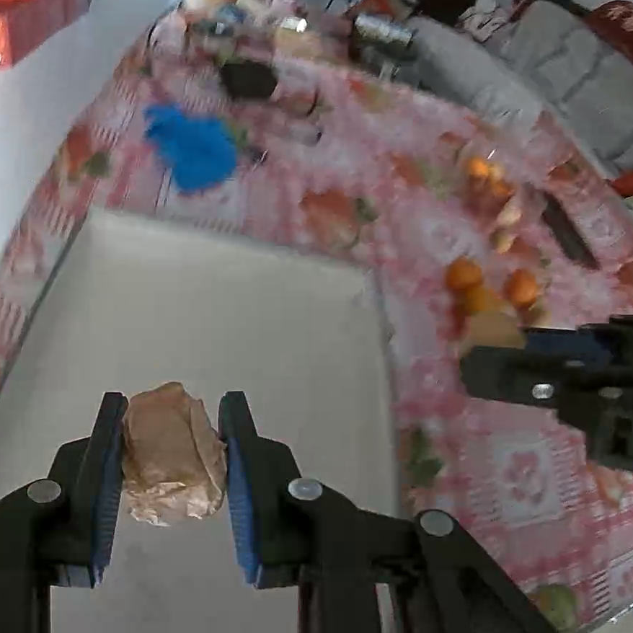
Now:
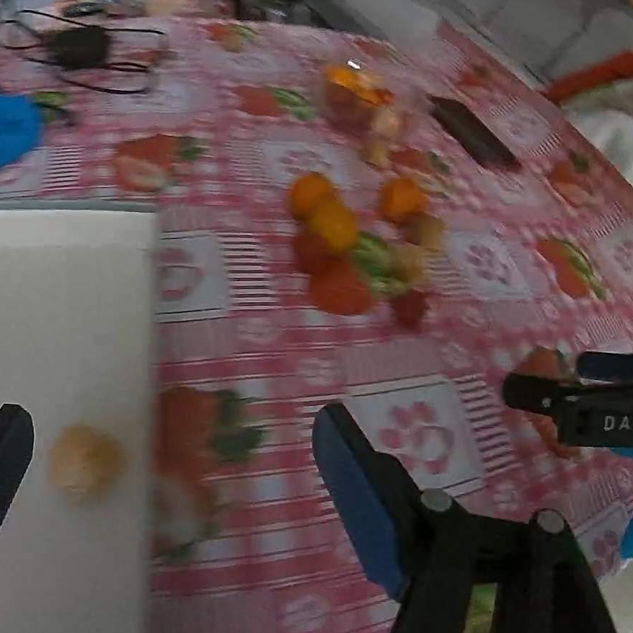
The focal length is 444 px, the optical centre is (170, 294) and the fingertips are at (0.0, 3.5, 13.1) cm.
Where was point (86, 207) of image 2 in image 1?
[309, 256]
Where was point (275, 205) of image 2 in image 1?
[435, 275]
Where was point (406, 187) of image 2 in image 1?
[530, 280]
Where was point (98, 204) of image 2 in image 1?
[312, 253]
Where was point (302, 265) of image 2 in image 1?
[457, 333]
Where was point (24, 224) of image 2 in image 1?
[253, 260]
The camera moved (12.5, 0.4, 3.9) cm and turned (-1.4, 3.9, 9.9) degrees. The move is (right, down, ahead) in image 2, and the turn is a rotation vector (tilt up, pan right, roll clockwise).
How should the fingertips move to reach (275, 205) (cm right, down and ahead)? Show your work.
In image 1: (435, 275)
Lens distortion: too large to triangulate
Depth: about 31.6 cm
Right of the camera: about 7.7 cm
Down from the camera: about -6.6 cm
From the fingertips = (right, down, depth) - fingertips = (7.7, -6.6, 31.6) - (0.0, 3.5, 13.1) = (7.7, -10.1, 18.5) cm
Between the fingers? no
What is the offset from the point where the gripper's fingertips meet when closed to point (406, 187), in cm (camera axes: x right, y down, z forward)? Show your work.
In image 1: (530, 280)
Lens distortion: too large to triangulate
Depth: about 29.1 cm
Right of the camera: about 17.6 cm
Down from the camera: about -8.0 cm
From the fingertips = (right, down, depth) - fingertips = (17.6, -8.0, 29.1) - (0.0, 3.5, 13.1) = (17.6, -11.5, 16.0) cm
Between the fingers? no
